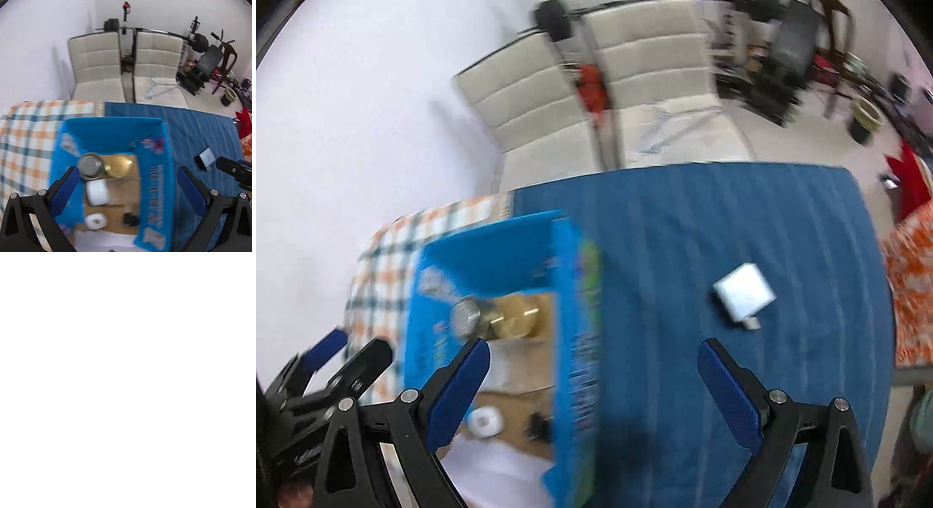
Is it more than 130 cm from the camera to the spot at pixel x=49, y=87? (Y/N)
N
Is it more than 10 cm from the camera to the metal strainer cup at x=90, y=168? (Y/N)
Y
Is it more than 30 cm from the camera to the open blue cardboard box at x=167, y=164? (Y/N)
N
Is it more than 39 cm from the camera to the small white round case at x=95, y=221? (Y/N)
N
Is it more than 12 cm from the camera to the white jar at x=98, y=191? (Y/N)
Y
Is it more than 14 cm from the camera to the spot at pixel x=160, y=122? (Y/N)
Y
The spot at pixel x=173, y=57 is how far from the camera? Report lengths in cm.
approx. 83 cm
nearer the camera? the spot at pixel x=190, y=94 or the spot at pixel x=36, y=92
the spot at pixel x=36, y=92
